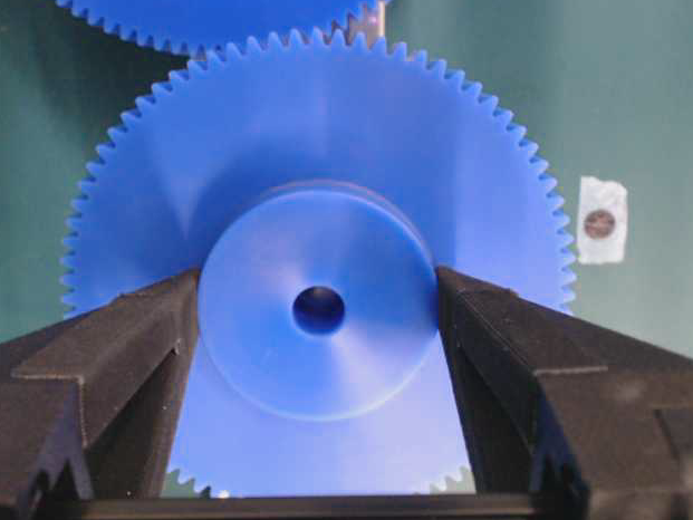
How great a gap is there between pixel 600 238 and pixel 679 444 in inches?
8.28

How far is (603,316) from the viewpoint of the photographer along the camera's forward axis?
0.938 feet

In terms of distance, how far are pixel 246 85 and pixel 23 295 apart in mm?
178

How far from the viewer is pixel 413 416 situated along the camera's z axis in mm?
172

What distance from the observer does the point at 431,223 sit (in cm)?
16.5

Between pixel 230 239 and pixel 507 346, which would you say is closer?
pixel 507 346

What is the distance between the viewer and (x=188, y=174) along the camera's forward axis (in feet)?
0.528

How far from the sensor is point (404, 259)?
154mm

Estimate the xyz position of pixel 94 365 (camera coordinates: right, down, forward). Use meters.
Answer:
(-0.034, 0.014, 0.094)

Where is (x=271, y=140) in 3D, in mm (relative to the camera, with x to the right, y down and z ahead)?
(-17, -27, 159)

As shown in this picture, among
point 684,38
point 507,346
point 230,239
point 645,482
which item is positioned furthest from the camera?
point 684,38

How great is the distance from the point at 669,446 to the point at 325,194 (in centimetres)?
8.9

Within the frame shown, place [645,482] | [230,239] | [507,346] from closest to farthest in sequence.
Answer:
[645,482]
[507,346]
[230,239]

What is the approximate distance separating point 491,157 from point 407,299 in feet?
0.123

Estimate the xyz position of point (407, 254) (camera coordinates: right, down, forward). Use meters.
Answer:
(0.013, -0.001, 0.153)

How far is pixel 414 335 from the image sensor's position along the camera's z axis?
15.9 centimetres

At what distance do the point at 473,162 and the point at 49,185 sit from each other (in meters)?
0.182

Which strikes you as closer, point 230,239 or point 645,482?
point 645,482

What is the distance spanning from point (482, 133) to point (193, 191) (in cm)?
6.7

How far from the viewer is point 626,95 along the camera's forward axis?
0.847 ft

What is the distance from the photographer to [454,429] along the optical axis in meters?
0.173

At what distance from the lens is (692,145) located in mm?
263

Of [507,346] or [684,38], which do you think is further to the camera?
[684,38]
